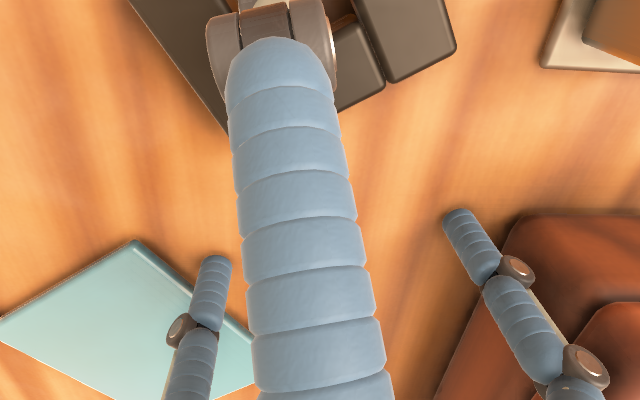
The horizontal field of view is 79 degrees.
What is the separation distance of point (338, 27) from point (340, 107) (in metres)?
0.026

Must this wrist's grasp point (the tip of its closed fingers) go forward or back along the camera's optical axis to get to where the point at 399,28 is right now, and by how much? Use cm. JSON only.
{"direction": "back", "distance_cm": 5.3}

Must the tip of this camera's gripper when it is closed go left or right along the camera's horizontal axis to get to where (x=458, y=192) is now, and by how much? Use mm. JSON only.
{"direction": "right", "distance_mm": 64}

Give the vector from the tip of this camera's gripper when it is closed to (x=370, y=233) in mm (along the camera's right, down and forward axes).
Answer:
(24, 24, 19)

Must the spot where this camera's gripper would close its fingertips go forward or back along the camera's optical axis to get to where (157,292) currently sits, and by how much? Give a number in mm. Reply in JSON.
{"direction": "forward", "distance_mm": 22}

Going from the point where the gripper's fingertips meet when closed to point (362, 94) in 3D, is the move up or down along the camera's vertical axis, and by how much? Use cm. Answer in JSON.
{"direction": "up", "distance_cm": 2.9}

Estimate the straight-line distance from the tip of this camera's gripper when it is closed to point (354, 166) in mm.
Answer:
16

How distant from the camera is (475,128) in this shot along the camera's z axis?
165 millimetres

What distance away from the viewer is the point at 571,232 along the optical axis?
17.3 centimetres

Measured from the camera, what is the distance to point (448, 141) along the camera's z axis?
6.60 inches

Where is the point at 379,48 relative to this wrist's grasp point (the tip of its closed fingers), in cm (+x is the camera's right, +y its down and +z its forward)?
(1.8, -4.2, -5.0)

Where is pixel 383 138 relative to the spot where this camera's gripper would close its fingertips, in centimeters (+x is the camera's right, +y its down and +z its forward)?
(2.5, -1.9, -1.1)

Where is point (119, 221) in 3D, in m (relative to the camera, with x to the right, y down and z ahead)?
(-0.093, 0.010, 0.181)

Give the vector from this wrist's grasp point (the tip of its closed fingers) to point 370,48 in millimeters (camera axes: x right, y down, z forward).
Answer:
(15, -42, -49)

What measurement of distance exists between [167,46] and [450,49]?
9.1cm

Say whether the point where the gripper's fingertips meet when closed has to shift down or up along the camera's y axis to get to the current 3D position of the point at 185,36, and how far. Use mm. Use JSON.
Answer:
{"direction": "up", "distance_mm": 43}

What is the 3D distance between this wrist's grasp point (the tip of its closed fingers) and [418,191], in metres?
0.045

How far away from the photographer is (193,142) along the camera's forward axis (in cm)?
16.0

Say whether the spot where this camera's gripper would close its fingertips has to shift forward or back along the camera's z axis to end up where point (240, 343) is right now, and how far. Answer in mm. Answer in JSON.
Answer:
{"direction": "forward", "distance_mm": 52}

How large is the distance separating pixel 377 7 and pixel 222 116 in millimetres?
62
